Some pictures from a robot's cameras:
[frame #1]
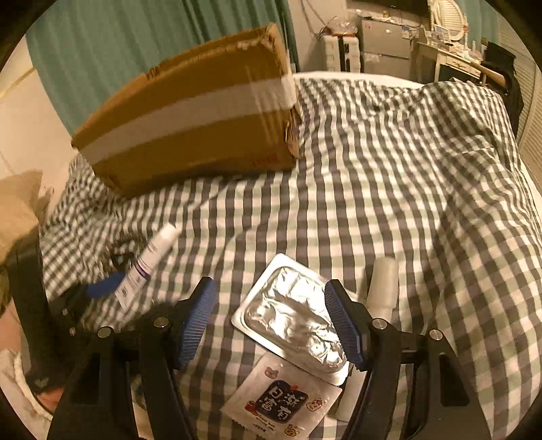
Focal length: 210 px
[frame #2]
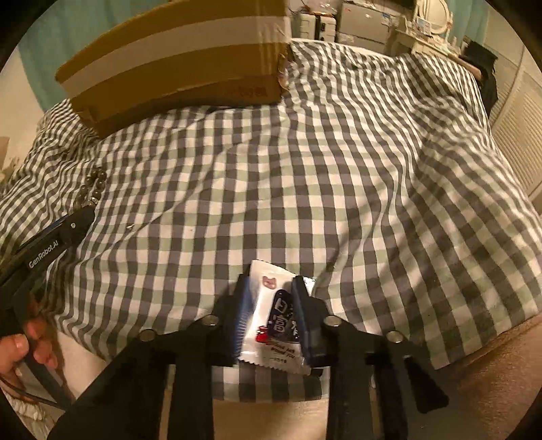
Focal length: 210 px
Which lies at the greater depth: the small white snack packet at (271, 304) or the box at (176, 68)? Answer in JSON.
{"result": "box"}
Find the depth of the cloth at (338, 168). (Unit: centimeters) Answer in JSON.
{"result_cm": 16.5}
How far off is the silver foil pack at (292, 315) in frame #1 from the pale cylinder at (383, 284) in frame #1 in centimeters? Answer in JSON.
{"result_cm": 7.0}
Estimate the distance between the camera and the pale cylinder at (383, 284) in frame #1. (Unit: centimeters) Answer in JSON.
{"result_cm": 13.1}
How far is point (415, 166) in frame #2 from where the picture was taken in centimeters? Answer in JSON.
{"result_cm": 17.1}
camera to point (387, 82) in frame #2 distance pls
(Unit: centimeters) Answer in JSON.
{"result_cm": 23.5}
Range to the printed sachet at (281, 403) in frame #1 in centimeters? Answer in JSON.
{"result_cm": 10.6}
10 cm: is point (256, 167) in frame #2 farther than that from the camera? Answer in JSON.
{"result": true}
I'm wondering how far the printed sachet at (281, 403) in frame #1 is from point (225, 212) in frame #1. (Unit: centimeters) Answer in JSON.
{"result_cm": 18.1}
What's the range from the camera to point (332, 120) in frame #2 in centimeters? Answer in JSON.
{"result_cm": 19.5}
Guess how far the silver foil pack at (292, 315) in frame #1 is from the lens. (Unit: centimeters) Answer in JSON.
{"result_cm": 14.1}
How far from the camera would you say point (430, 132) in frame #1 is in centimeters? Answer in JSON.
{"result_cm": 21.0}
